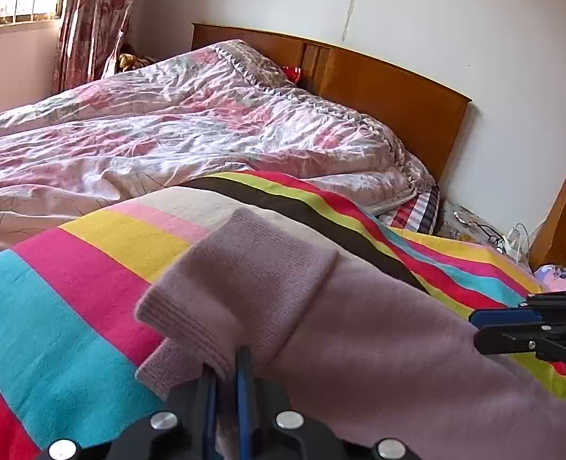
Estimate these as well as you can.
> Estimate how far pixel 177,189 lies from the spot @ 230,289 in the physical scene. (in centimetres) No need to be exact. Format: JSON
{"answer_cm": 20}
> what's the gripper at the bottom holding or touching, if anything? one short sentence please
it's pinching a piece of mauve knit clothing.
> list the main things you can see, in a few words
knit garment, striped blanket, bed, floral bedding, headboard, curtain, gripper
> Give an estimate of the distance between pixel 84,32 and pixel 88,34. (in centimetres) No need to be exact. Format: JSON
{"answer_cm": 3}
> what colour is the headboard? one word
brown
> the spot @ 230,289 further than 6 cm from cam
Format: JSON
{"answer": true}
